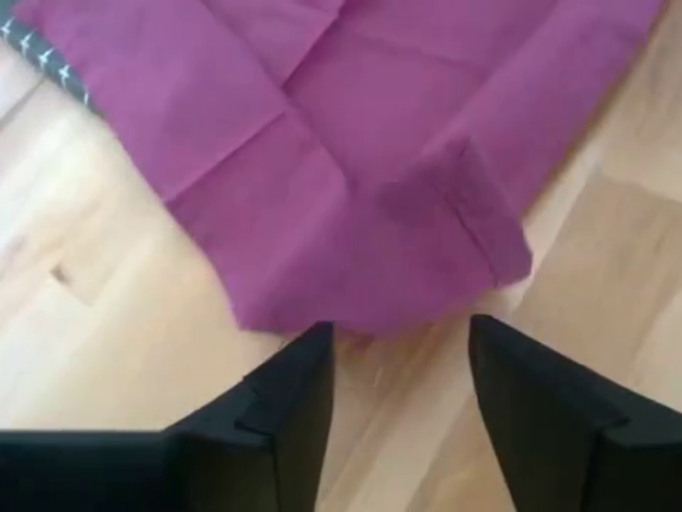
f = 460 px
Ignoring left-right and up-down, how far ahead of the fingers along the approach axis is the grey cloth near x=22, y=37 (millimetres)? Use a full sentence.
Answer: The approach-axis offset between the TCP and the grey cloth near x=22, y=37 is 257 mm.
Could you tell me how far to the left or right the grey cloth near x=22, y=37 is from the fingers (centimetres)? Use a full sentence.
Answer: The sideways correction needed to align the end effector with the grey cloth near x=22, y=37 is 24.6 cm to the left.
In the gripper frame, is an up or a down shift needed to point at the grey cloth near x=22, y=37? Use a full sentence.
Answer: In gripper coordinates, the vertical direction toward the grey cloth near x=22, y=37 is up.
